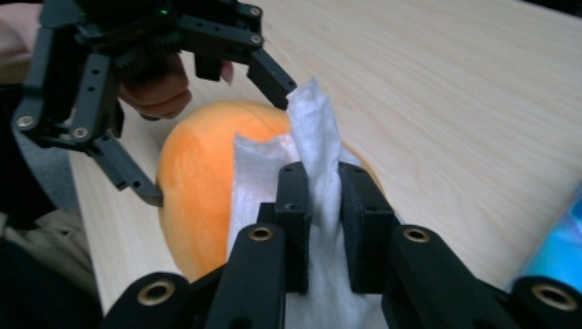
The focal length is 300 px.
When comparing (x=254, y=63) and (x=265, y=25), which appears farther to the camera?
(x=265, y=25)

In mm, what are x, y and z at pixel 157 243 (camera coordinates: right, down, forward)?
(-100, 59, 222)

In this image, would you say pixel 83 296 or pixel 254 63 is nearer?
pixel 254 63

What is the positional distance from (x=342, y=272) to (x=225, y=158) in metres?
0.060

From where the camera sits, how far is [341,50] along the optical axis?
1.225 feet

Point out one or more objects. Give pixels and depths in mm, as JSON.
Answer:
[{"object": "white wipe", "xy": [312, 170], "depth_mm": 97}]

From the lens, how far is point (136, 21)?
0.530 feet

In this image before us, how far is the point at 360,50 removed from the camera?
370 millimetres

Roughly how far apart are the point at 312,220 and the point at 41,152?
1544mm

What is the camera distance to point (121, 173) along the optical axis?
137 millimetres

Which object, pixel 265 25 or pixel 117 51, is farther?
pixel 265 25

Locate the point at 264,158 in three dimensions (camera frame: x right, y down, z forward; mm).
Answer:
(-10, -2, 110)

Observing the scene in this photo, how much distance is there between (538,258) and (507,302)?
0.127m

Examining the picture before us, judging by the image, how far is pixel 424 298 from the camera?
0.167 feet

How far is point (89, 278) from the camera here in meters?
0.291

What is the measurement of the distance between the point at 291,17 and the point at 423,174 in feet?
1.051

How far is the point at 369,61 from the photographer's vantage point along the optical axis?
35.4 centimetres

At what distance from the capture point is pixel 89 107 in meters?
0.142
